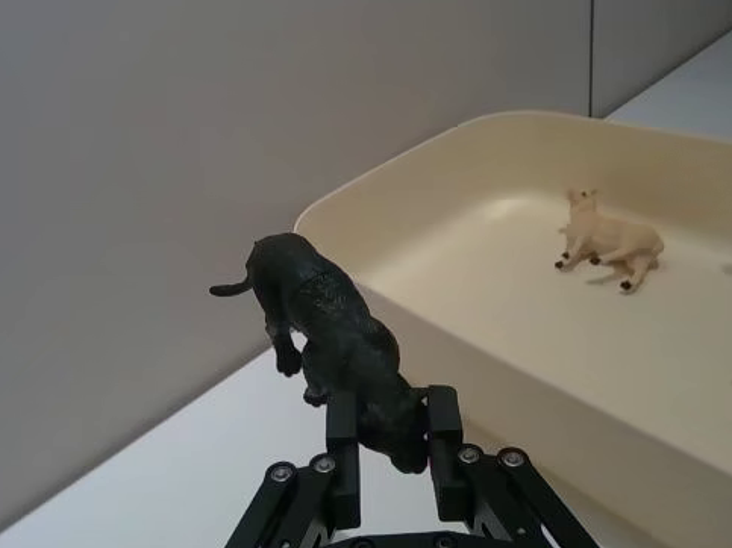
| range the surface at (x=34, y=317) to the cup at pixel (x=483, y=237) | can't see any cup |
| black animal toy position in the image | (x=332, y=330) |
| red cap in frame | no |
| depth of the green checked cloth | can't see any green checked cloth |
